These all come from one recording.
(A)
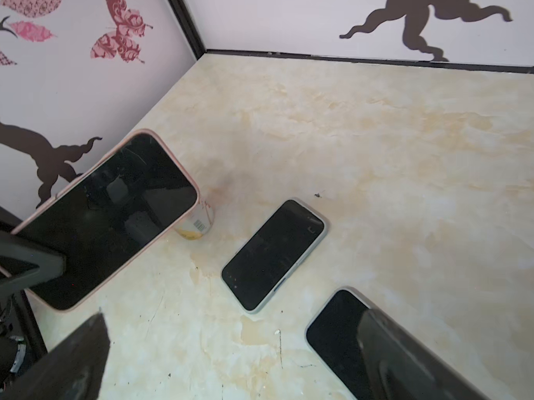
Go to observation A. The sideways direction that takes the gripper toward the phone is left.
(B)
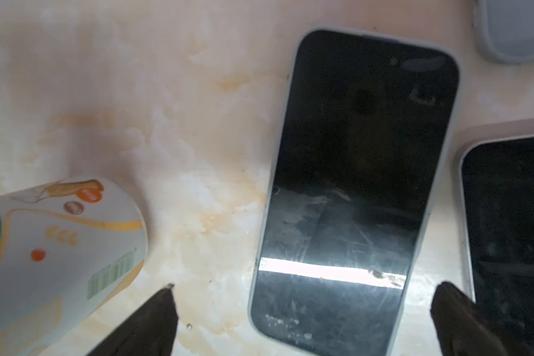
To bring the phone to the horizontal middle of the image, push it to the left.
